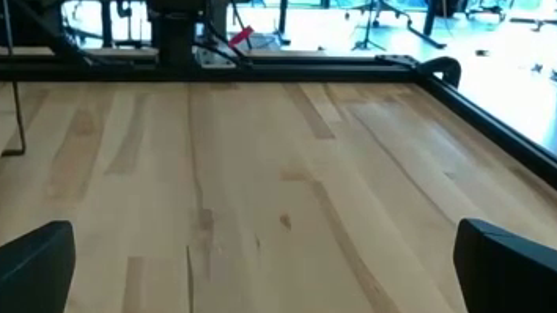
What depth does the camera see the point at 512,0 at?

Roughly 168.3 in

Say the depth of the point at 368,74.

Roughly 32.7 in

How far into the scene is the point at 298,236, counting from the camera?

Roughly 16.6 in

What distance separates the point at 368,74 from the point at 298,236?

Roughly 18.5 in

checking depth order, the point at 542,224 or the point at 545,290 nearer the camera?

The point at 545,290

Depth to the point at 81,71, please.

Roughly 28.6 in

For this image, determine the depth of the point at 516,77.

Roughly 163.5 in

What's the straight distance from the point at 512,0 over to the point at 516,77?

Roughly 25.3 in

